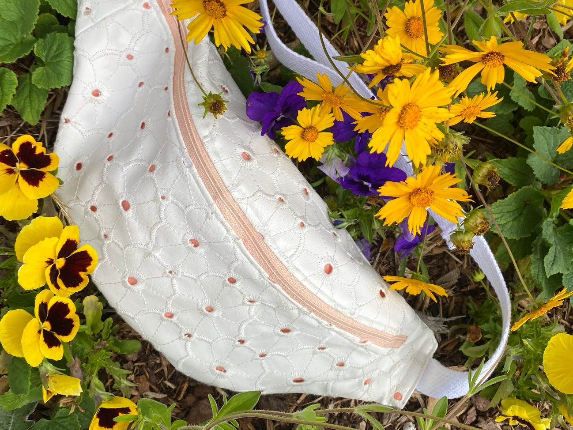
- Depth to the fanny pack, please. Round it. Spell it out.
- forty-seven centimetres
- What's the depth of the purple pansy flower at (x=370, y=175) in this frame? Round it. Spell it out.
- fifty centimetres
